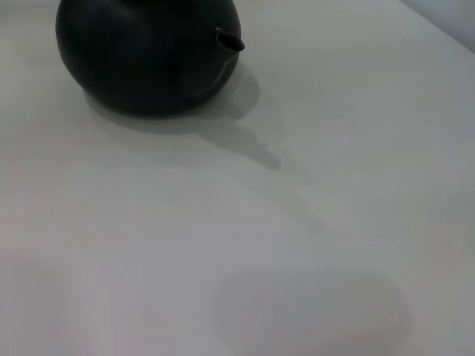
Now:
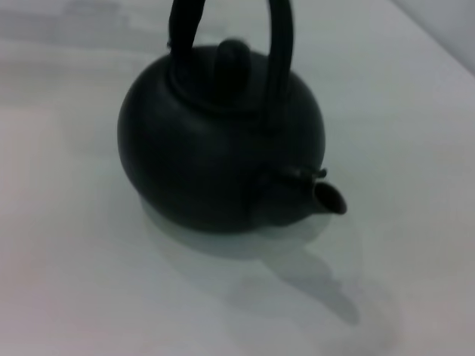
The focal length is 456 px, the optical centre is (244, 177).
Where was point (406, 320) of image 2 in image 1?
[320, 164]
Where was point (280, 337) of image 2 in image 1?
[214, 183]
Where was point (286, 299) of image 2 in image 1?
[219, 158]
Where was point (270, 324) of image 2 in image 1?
[206, 175]
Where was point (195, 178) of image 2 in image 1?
[125, 53]
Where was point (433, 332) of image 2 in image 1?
[341, 169]
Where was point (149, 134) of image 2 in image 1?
[81, 22]
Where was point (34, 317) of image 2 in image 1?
[2, 185]
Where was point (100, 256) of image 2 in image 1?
[55, 141]
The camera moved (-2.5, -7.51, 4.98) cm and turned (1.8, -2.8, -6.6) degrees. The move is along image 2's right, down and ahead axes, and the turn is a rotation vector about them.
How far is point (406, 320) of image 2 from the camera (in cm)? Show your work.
Match in image 1: (320, 164)
Lens distortion: small
With the camera's turn undone = (320, 164) rotated by (-1.8, 2.8, 6.6) degrees = (343, 188)
Disparity in y = 188 − 320 = -132 px
Pixels from centre = 188 − 177 = 11 px
Depth = (focal length × move down − pixels from centre × move ahead) / disparity = (456 × (-7.51) − 11 × 4.98) / (-132) = (-3424.56 − 54.78) / (-132) = -3479.34 / (-132) = 26.4 cm
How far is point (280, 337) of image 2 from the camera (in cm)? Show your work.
Match in image 1: (214, 183)
Lens distortion: small
With the camera's turn undone = (214, 183) rotated by (-1.8, 2.8, 6.6) degrees = (235, 195)
Disparity in y = 195 − 337 = -142 px
Pixels from centre = 195 − 177 = 18 px
Depth = (focal length × move down − pixels from centre × move ahead) / disparity = (456 × (-7.51) − 18 × 4.98) / (-142) = (-3424.56 − 89.64) / (-142) = -3514.2 / (-142) = 24.7 cm
